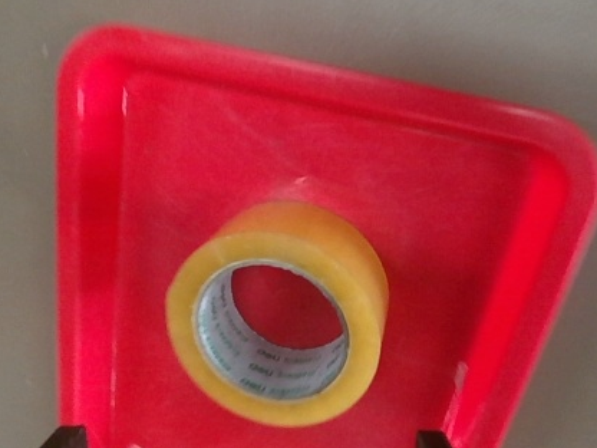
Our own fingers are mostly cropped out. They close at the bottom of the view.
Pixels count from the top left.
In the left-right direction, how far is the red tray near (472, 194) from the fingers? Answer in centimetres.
right: 10 cm
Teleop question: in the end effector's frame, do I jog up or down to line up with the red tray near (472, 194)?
up
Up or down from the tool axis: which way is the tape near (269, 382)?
down
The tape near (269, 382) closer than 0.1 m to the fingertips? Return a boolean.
false
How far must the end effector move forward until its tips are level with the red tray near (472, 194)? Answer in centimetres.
12 cm
